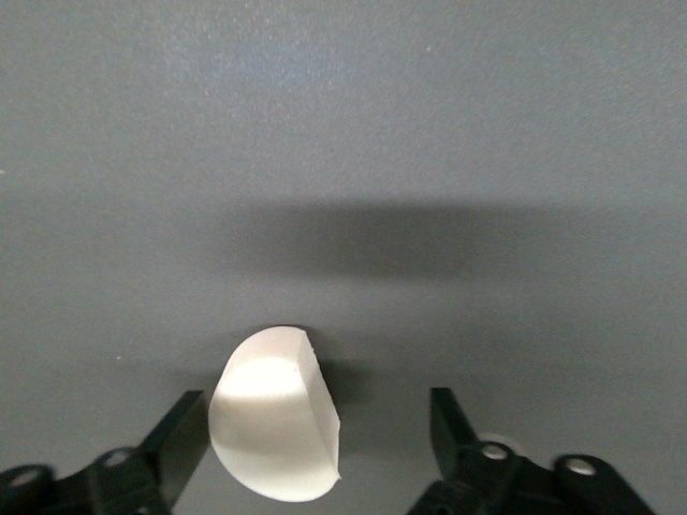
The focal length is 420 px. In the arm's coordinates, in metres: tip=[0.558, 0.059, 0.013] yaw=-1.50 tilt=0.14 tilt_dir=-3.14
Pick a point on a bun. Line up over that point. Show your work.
Bun: at (274, 430)
Spot straight below the gripper: (320, 419)
Offset right in the picture ≈ -0.016 m
Offset up in the picture ≈ 0.007 m (as if seen from straight overhead; perspective puts the point's pixel below the landing spot)
Picture right, in the arm's axes = (cos(yaw), sin(yaw)) = (cos(-1.50), sin(-1.50)) = (0.071, -0.997)
Picture up, in the arm's axes = (-sin(yaw), cos(yaw)) = (0.997, 0.071)
Move = offset right × picture right + offset up × picture up = -0.016 × (0.071, -0.997) + 0.007 × (0.997, 0.071) = (0.006, 0.016) m
New position = tip + move = (0.558, 0.059) + (0.006, 0.016) = (0.564, 0.075) m
Length of the move = √(0.006² + 0.016²) = 0.017 m
Lined up to begin with (within 0.02 m)? 0.017 < 0.02, so yes
